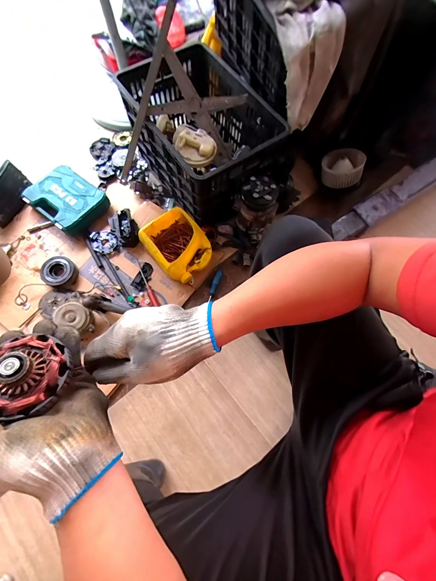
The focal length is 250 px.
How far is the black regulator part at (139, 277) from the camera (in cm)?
84.3
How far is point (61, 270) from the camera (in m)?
0.81
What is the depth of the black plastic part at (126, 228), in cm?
85.9
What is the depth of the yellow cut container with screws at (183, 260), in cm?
83.9
